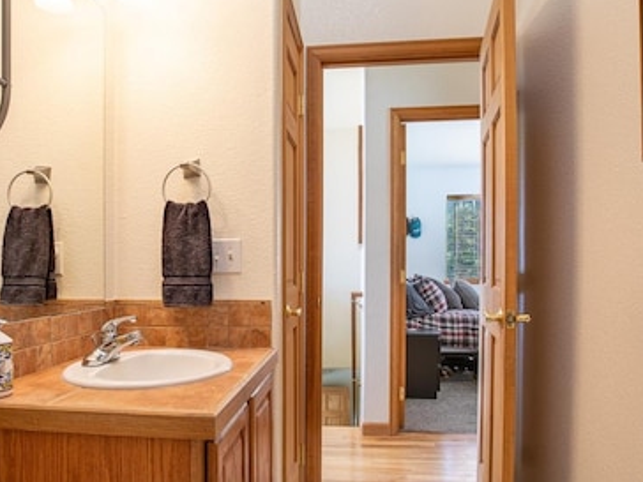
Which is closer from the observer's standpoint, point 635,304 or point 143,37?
point 635,304

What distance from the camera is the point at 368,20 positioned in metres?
2.67

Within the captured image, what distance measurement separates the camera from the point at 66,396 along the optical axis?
4.06ft

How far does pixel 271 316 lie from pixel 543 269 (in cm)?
107

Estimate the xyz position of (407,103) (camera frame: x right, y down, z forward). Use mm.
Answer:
(537, -884, 3535)

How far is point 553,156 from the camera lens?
2063mm

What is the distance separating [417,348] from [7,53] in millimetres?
3746

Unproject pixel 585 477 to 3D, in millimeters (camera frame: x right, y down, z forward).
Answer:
(797, 715, 1826)

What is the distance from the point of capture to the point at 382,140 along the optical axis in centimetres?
357

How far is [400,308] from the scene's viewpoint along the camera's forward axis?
11.6 feet

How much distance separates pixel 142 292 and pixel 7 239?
59 centimetres

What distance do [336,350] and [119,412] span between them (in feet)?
15.1

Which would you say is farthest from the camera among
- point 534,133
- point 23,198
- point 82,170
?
point 534,133

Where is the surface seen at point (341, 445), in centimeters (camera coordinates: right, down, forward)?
(11, 118, 336)

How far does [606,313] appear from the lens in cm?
165

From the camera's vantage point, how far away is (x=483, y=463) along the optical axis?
96.2 inches

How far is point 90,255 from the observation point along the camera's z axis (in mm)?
1777

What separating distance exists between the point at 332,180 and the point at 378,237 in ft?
7.62

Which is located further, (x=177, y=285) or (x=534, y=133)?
(x=534, y=133)

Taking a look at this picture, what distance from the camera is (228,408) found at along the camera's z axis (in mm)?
1247

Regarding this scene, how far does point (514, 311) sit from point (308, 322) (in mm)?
1073

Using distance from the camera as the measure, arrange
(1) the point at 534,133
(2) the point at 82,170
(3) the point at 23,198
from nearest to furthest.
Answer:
(3) the point at 23,198
(2) the point at 82,170
(1) the point at 534,133

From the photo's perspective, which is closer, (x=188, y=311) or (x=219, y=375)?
(x=219, y=375)
